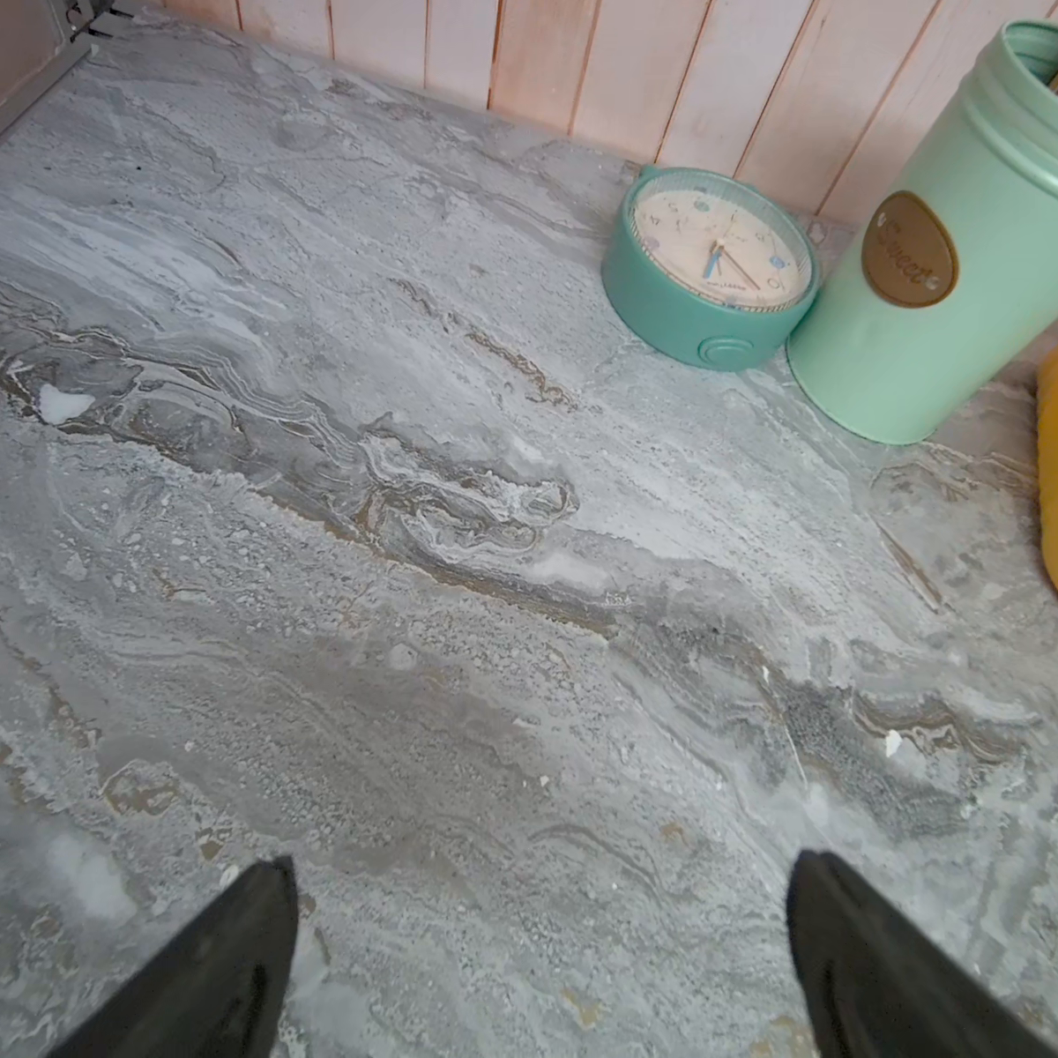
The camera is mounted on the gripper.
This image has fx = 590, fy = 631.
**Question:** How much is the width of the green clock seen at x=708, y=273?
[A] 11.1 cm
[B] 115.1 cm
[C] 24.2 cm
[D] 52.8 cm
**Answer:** A

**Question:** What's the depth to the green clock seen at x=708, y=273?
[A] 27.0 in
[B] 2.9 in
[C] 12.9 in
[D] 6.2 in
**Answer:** C

